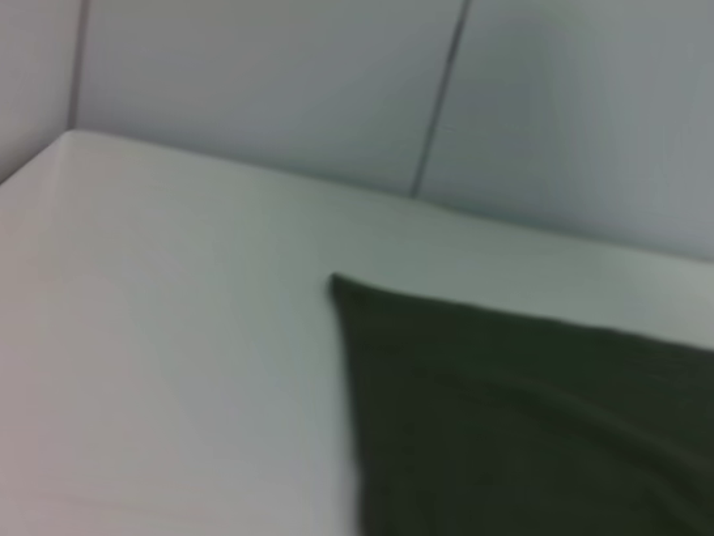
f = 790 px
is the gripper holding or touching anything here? can't tell, gripper isn't in view
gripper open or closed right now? can't tell, no fingers visible
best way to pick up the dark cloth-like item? pinch it at a corner
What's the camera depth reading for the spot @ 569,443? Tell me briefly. Looks like 474 mm.
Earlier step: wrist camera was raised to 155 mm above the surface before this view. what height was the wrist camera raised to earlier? 155 mm
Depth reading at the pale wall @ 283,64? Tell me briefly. Estimated at 863 mm.
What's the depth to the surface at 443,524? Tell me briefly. About 377 mm.
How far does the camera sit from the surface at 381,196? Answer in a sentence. It's 887 mm away.
